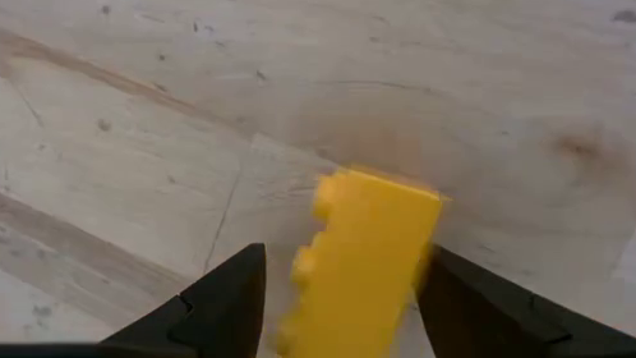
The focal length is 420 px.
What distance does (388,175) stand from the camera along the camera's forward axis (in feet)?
0.348

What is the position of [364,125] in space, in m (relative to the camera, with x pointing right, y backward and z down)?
(0.012, -0.106, -0.013)

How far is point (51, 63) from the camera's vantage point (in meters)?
0.111

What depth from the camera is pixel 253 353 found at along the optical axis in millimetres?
87

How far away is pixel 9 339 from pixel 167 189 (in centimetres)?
7.2

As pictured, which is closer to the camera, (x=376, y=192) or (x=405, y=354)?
(x=376, y=192)

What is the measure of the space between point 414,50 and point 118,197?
0.089 metres

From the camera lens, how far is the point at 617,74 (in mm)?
100

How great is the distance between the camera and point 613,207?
10.3cm

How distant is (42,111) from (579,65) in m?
0.140

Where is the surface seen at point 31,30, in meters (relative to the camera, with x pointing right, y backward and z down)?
(-0.080, -0.111, -0.041)

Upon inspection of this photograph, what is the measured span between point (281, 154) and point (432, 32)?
4.8 cm

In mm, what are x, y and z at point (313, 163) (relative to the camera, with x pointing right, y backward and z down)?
(-1, -108, -4)

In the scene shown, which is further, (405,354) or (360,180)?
(405,354)

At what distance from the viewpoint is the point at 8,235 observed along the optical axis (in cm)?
11.8

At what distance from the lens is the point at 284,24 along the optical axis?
0.105 metres

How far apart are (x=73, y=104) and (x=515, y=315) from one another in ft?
0.386

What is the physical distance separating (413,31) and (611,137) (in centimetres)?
5.4

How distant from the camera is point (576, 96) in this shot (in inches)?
3.98

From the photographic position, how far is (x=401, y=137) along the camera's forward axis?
10.5cm
